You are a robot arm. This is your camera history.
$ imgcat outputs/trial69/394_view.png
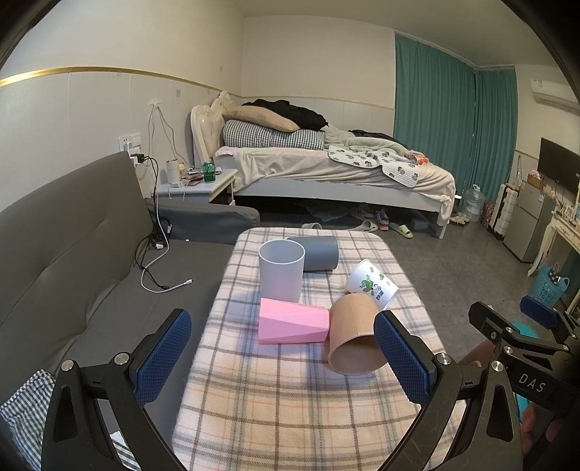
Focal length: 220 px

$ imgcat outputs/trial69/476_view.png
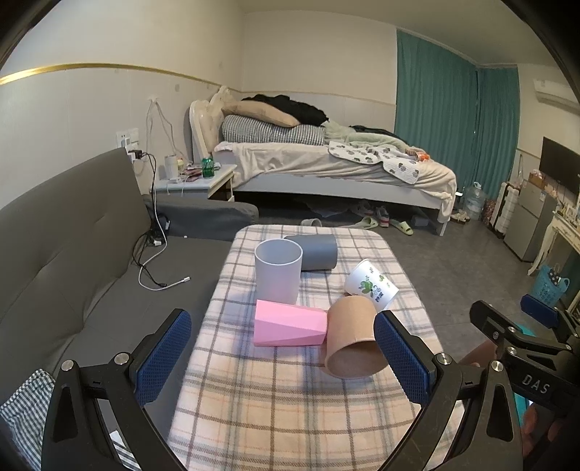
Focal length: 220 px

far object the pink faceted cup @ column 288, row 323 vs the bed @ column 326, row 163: bed
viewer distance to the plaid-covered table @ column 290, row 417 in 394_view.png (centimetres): 21
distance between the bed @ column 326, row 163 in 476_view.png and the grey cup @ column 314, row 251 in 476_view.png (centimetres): 123
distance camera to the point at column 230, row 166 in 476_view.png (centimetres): 138
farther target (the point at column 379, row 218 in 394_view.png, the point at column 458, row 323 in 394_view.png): point at column 379, row 218 in 394_view.png
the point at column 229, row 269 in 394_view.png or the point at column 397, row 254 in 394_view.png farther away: point at column 397, row 254 in 394_view.png
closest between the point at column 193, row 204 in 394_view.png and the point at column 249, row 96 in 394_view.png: point at column 193, row 204 in 394_view.png
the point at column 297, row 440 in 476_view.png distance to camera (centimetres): 18
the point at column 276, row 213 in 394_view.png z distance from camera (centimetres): 190
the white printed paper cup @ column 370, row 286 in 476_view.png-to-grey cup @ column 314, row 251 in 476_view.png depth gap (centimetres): 8
